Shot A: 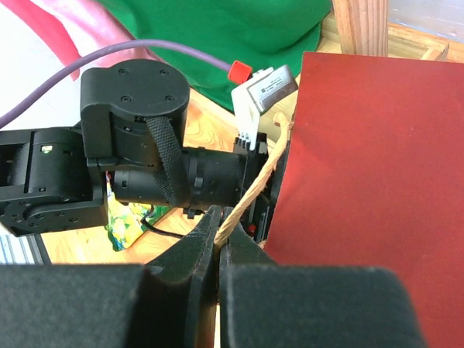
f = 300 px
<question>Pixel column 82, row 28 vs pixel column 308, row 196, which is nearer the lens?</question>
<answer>Pixel column 308, row 196</answer>
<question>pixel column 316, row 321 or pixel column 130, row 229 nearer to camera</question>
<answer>Pixel column 316, row 321</answer>
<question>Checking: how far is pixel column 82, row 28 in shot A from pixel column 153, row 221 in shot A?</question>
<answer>0.30m</answer>
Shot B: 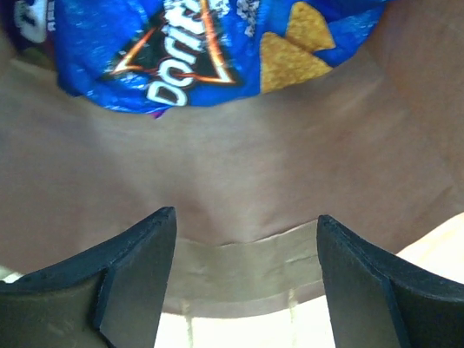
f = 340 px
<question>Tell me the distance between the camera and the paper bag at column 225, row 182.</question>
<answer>0.27m</answer>
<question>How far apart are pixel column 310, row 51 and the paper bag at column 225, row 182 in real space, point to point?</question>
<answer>0.12m</answer>
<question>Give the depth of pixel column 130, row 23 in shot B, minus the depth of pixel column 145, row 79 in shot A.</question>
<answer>0.04m</answer>
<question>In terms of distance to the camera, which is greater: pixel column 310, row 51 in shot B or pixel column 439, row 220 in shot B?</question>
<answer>Pixel column 310, row 51 in shot B</answer>
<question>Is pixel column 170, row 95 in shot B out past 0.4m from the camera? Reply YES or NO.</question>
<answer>NO</answer>
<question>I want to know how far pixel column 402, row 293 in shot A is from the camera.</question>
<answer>0.03m</answer>
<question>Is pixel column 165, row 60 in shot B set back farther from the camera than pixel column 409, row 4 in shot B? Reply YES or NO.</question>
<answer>YES</answer>
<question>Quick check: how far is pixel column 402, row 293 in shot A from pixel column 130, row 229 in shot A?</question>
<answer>0.51m</answer>
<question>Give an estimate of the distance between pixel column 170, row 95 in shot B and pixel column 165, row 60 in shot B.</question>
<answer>0.03m</answer>
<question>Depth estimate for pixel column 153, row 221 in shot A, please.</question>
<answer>0.50m</answer>
